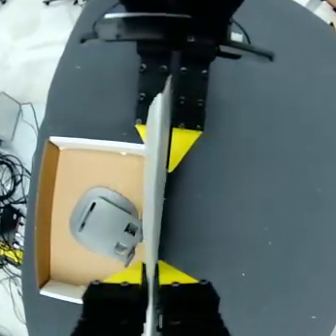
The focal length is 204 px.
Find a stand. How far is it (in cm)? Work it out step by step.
Pixel: (102, 221)
Opposite edges: (94, 252), (121, 194)
Span in the image = √((121 - 94)² + (252 - 194)²) = 64 px
True span ≈ 8.1 cm
Distance = focal length · true span / span in the image = 204 · 8.1 / 64 = 25.8 cm
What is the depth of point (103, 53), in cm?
27.1
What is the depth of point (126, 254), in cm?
23.8
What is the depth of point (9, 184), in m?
0.908
